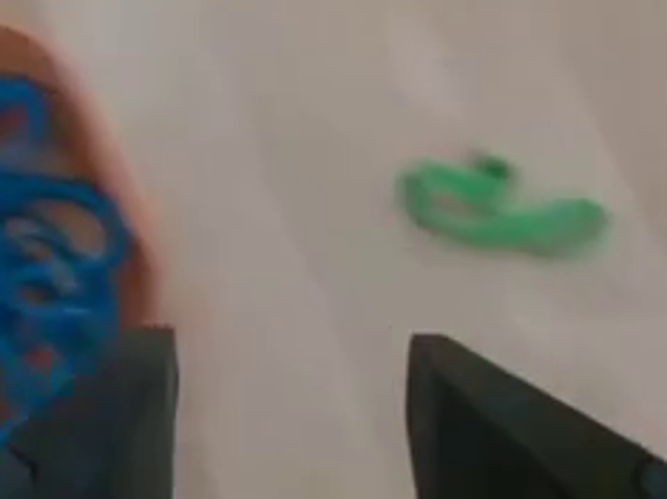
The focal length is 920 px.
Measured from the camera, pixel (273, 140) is 27.5cm away.
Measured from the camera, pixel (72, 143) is 24.4cm away.
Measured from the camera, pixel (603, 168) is 27.5cm away.
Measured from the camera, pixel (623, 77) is 28.1cm away.
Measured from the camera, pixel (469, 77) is 28.0cm away.
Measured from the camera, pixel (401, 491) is 25.6cm away.
